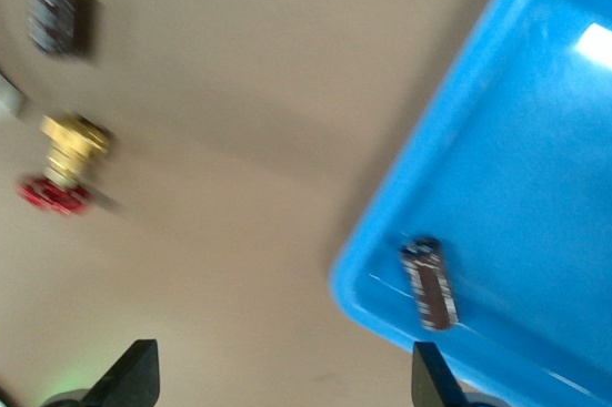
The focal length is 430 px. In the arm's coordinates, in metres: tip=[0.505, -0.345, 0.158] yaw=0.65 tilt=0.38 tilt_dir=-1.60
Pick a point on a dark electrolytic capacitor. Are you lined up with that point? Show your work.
Dark electrolytic capacitor: pixel (423, 261)
Going straight down, the gripper lands at: (353, 203)
Offset right in the picture ≈ 0.052 m
Offset up in the picture ≈ -0.026 m
Picture right, in the arm's axes = (cos(yaw), sin(yaw)) = (cos(0.65), sin(0.65)) = (0.796, 0.605)
Picture up, in the arm's axes = (-sin(yaw), cos(yaw)) = (-0.605, 0.796)
Move = offset right × picture right + offset up × picture up = 0.052 × (0.796, 0.605) + (-0.026) × (-0.605, 0.796) = (0.057, 0.011) m
New position = tip + move = (0.505, -0.345) + (0.057, 0.011) = (0.562, -0.334) m
Length of the move = √(0.057² + 0.011²) = 0.058 m
Lined up (within 0.02 m)? 0.058 ≥ 0.02, so no
